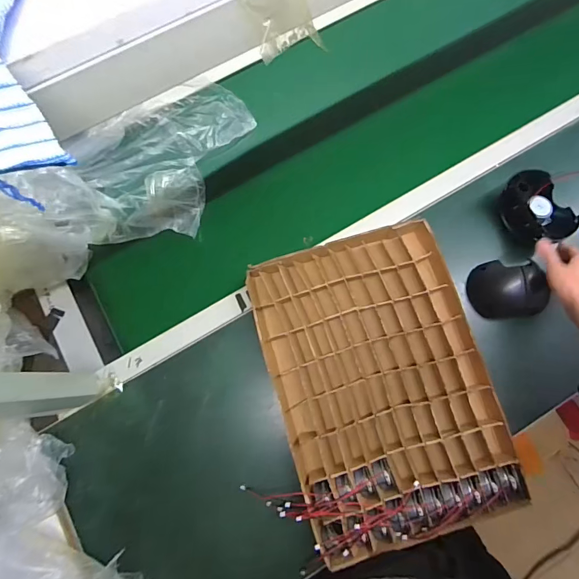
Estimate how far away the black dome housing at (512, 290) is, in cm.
64.4
